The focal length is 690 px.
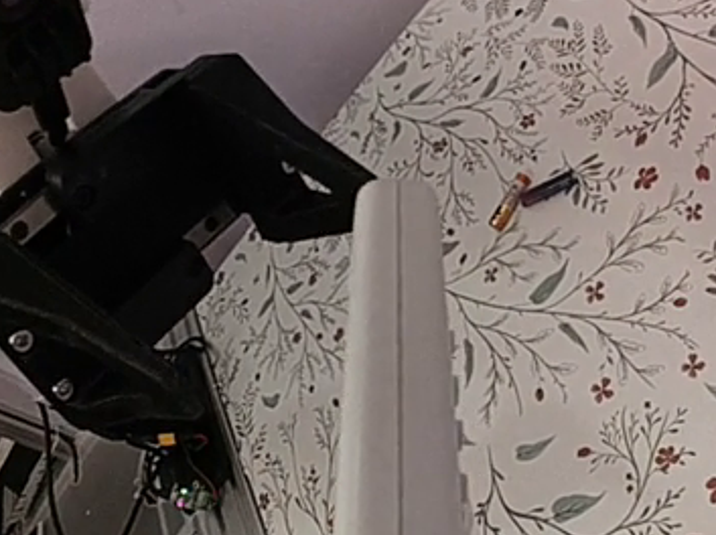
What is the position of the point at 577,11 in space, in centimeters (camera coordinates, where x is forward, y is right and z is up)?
(51.7, 17.6, 20.8)

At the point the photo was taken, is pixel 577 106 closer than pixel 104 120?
No

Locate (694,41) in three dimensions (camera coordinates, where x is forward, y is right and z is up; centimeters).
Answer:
(41.2, 22.6, 15.3)

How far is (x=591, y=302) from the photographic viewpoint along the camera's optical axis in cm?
39.4

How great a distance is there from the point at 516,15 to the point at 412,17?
0.699 ft

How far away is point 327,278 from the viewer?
60.6 centimetres

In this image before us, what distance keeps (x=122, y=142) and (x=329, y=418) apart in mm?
361

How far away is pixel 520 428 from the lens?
393 millimetres

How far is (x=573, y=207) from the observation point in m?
0.437

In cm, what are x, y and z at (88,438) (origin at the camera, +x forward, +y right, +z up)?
(85.7, -35.9, -22.7)

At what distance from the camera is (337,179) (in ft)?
0.596

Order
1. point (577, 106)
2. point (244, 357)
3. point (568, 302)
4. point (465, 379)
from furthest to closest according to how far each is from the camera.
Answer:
1. point (244, 357)
2. point (577, 106)
3. point (465, 379)
4. point (568, 302)

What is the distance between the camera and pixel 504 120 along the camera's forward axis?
52.7 centimetres

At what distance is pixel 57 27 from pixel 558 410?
1.056ft

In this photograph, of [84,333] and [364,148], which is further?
[364,148]

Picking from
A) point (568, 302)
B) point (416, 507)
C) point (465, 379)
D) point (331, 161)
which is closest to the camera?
point (416, 507)

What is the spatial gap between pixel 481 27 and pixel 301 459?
412mm

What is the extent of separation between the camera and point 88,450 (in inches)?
33.32

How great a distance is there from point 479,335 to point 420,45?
34.8 centimetres

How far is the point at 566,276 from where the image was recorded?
1.365 ft

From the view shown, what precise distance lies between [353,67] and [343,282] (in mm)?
301

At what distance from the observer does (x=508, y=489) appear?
0.378 metres

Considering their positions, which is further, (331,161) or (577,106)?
(577,106)
